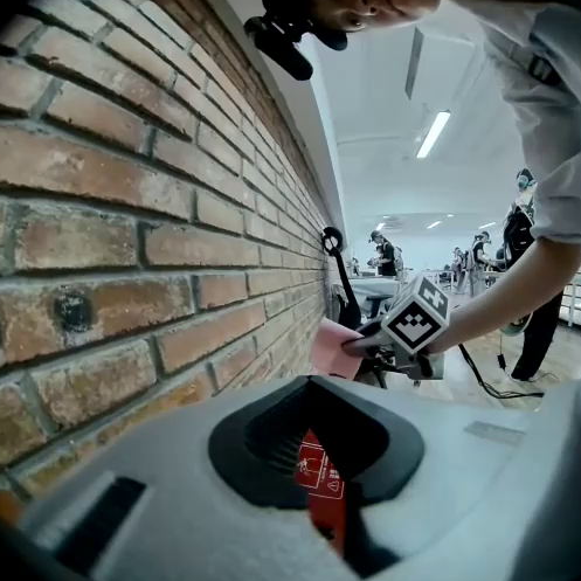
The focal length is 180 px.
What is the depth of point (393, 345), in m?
0.24
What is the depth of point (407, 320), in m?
0.21
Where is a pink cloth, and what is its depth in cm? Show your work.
Pixel: (329, 358)
Opposite edges: (314, 344), (360, 359)
Size in pixels = sqrt((360 - 314)**2 + (359 - 344)**2) = 48 px
Real size ~ 9.9 cm
Depth = focal length * real size / size in pixels = 180 * 9.9 / 48 = 37.1 cm
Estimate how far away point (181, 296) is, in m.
0.18
